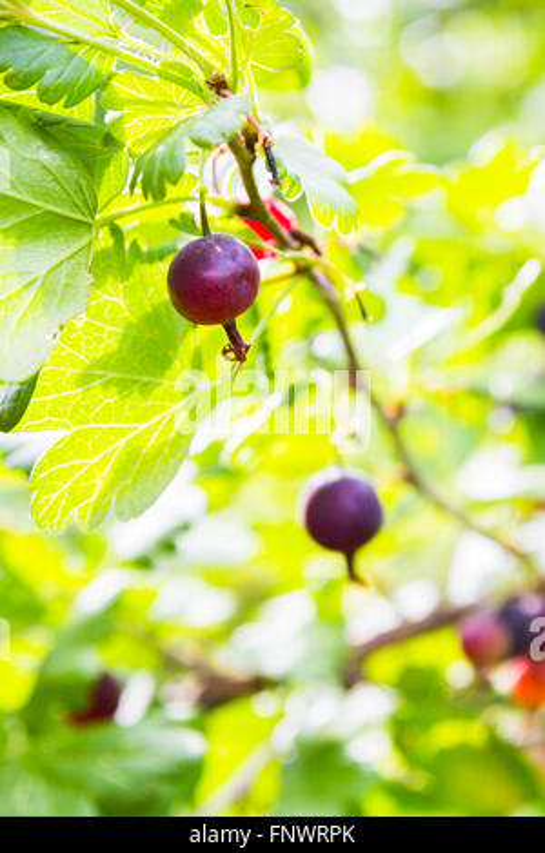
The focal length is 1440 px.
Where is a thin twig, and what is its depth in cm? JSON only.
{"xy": [356, 365], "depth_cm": 24.2}
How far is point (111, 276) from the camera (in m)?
0.21
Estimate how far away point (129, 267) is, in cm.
20.8
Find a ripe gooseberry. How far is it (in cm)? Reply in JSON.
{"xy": [215, 285], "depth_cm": 19.0}
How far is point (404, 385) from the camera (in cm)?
30.5
